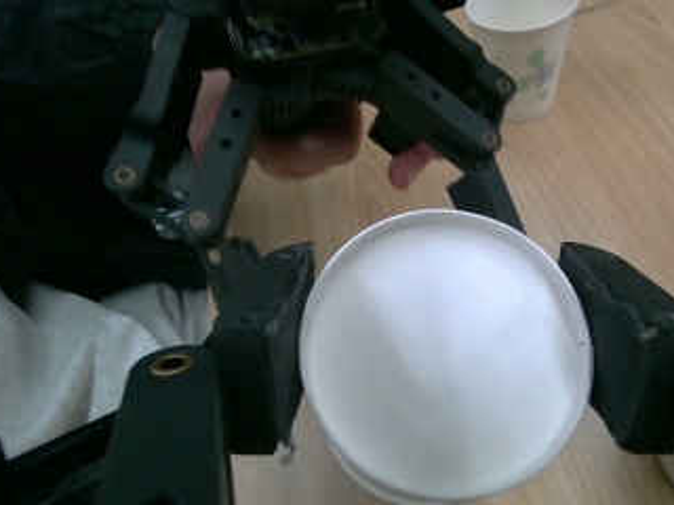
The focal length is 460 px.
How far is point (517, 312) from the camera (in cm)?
8.2
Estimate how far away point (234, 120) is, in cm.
13.0
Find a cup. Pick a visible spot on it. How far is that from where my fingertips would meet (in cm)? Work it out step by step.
Where the fingertips would meet: pixel (435, 278), depth ≈ 11.2 cm
Cup: pixel (447, 350), depth ≈ 8.1 cm
Forward = object depth - fingertip depth = 8.1 - 11.2 = -3.1 cm
Right of the fingertips ≈ 0.0 cm
Down from the fingertips ≈ 1.1 cm
Total distance = sqrt(forward^2 + right^2 + down^2) = sqrt((-3.1)^2 + 0.0^2 + 1.1^2) = 3.3 cm
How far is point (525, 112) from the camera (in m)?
0.339
